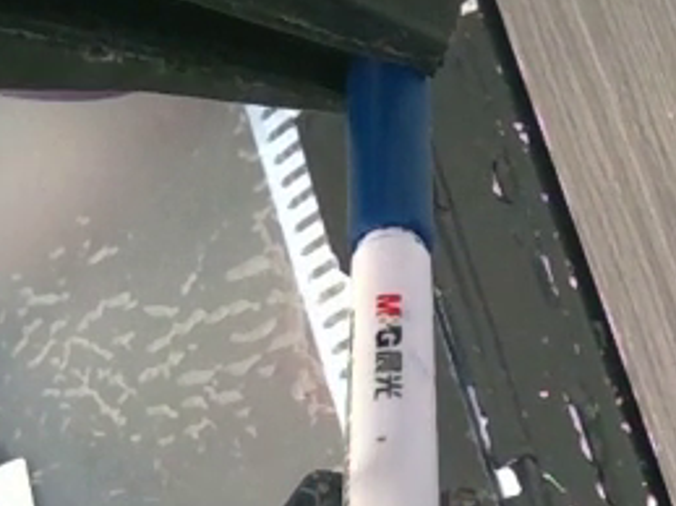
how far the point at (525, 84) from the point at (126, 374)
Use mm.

approximately 260 millimetres

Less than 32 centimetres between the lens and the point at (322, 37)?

yes

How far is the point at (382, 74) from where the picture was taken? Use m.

approximately 0.157 metres

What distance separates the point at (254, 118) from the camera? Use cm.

approximately 51.0 centimetres

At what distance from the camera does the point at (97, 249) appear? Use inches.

approximately 23.3 inches

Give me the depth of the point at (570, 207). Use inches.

approximately 15.7 inches

